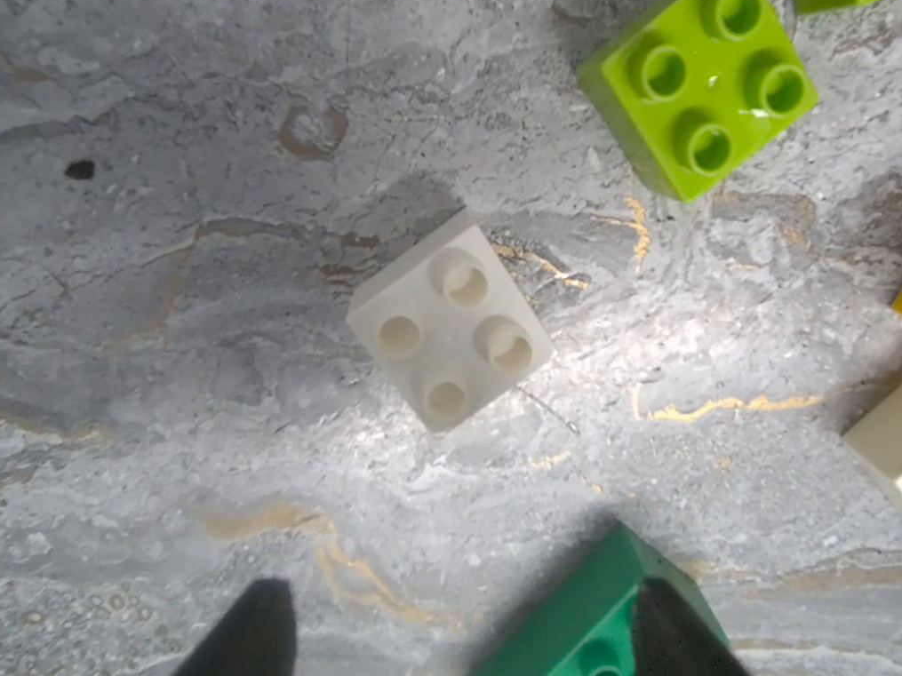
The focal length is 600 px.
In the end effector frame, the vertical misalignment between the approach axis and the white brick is 2.9 centimeters up.
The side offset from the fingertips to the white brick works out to 0.3 centimeters left.
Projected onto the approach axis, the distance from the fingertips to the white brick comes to 4.1 centimeters.
